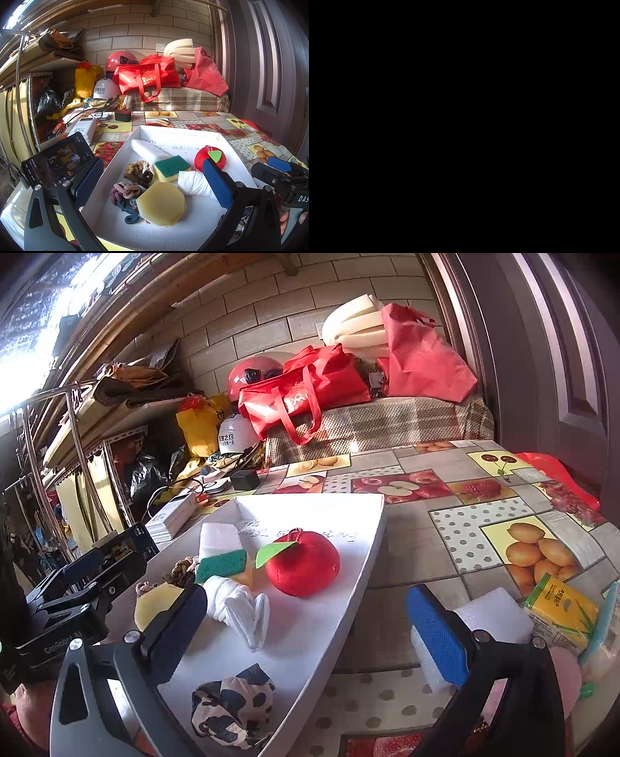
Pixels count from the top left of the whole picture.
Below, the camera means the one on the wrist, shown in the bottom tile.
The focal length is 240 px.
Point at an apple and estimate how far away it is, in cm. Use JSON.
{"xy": [305, 569], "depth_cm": 19.4}
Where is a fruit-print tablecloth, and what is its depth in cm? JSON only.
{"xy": [457, 525], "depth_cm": 25.2}
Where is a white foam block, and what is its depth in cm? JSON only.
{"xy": [488, 622], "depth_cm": 11.9}
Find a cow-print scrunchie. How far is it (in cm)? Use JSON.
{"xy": [233, 707], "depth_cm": 9.4}
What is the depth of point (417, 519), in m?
0.28
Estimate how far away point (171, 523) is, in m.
0.41
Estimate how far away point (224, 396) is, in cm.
94.6
